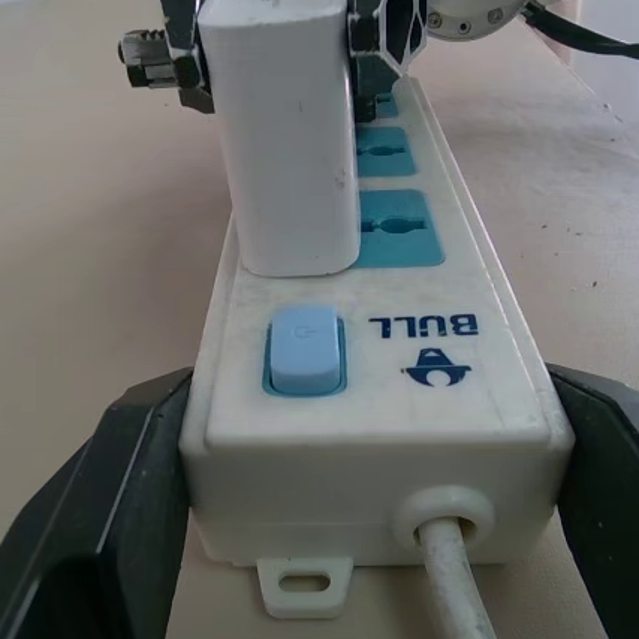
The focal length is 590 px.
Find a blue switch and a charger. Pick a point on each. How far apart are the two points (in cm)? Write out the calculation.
Blue switch: pixel (303, 352), depth ≈ 9.2 cm
Charger: pixel (285, 130), depth ≈ 9.6 cm
Gap in the image plane ≈ 3.6 cm
Depth gap = 9.6 − 9.2 = 0.4 cm
Total distance = √(gap in the image plane² + depth gap²) = √(3.6² + 0.4²) = 3.6 cm
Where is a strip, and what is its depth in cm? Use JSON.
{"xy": [428, 370], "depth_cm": 9.3}
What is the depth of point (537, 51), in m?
0.319
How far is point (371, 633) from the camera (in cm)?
9.6
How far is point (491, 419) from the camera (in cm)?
8.4
